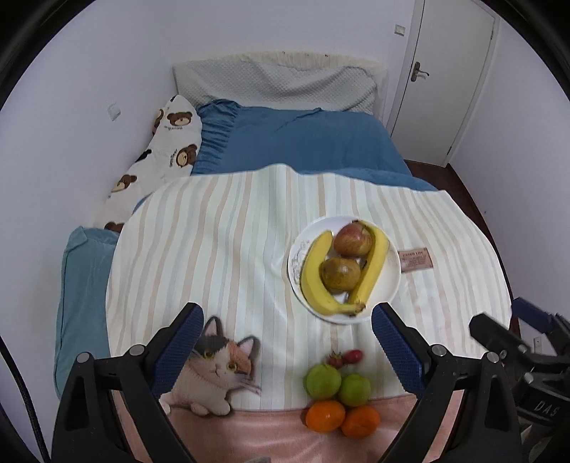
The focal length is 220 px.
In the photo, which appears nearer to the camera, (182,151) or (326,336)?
(326,336)

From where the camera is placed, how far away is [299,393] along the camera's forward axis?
0.912ft

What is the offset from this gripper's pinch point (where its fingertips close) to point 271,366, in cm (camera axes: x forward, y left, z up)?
(16.3, 2.4, -15.4)

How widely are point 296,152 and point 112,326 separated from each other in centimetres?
109.6

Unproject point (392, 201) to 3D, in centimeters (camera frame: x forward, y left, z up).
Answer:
(48.4, -25.6, 9.9)

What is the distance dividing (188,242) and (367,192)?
1.346 feet

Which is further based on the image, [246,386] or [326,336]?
[326,336]

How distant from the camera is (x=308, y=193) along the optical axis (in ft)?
1.534

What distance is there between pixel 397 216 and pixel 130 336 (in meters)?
0.604

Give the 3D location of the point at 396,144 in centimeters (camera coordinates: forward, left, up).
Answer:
(178.8, -105.9, 95.0)

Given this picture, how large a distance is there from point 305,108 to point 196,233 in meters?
1.437

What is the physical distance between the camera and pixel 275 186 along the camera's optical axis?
0.440 m

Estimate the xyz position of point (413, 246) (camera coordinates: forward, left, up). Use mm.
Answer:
(402, -262, -9)

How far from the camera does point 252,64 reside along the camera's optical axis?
1.149 meters

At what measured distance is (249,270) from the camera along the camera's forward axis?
36.4cm

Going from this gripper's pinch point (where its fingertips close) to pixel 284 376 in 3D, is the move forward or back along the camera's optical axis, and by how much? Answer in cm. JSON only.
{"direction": "forward", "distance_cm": 15.7}

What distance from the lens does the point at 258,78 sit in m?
1.234

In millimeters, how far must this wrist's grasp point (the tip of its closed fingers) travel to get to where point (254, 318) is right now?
223

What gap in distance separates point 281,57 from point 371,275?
1.553 meters

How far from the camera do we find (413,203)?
0.484 m

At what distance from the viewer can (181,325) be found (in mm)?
85

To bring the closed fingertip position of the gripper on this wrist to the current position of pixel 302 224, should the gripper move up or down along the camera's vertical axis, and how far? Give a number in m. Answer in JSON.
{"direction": "up", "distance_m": 0.070}

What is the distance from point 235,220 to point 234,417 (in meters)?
0.345

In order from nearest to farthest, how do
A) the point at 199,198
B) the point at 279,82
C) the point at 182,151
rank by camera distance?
the point at 199,198 < the point at 182,151 < the point at 279,82

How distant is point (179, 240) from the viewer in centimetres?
38.6

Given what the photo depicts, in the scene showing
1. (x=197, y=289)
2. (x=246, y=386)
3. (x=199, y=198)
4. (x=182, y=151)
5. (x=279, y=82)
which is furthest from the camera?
(x=279, y=82)

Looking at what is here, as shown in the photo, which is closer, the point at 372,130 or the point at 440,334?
the point at 440,334
